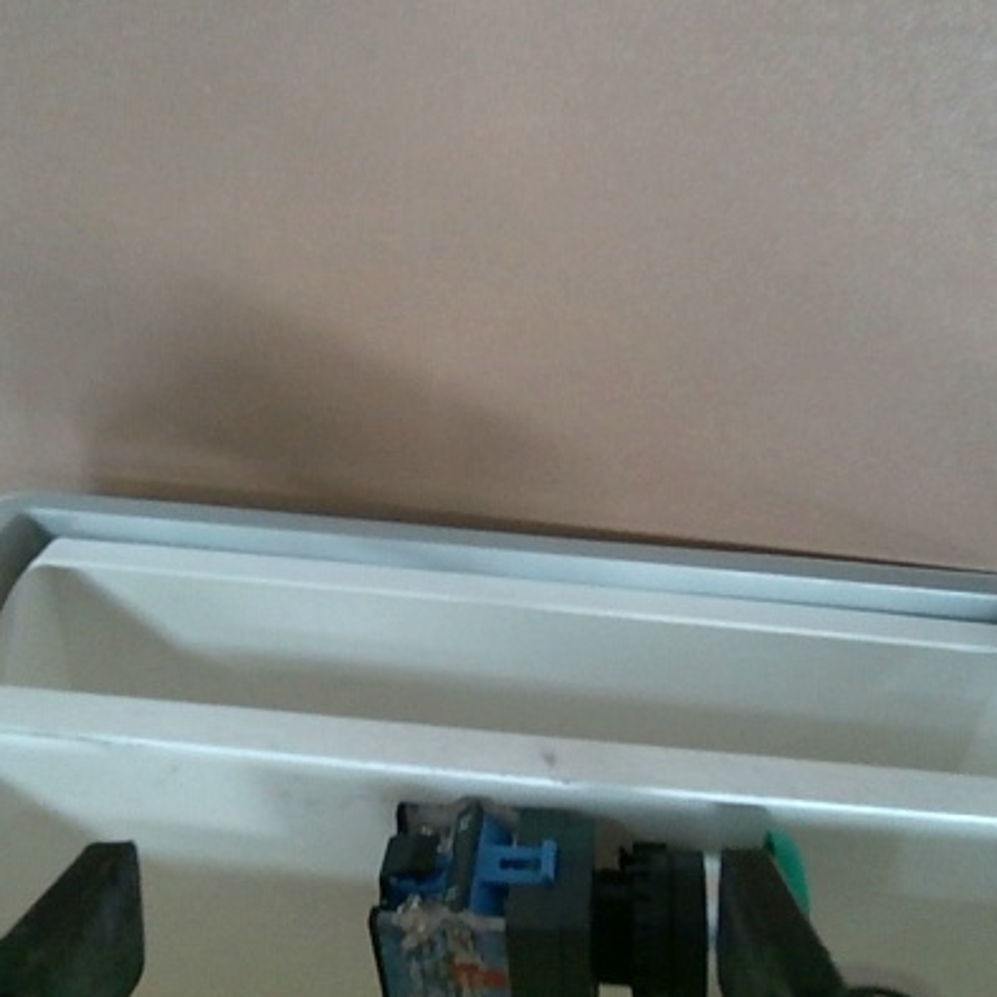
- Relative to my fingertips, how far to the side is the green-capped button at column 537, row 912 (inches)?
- Roughly 0.7 in right for the green-capped button at column 537, row 912.
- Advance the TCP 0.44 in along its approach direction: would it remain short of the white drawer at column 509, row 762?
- yes
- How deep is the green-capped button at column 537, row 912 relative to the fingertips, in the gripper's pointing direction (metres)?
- That'd be 0.005 m.
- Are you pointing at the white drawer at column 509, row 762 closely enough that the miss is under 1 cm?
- no
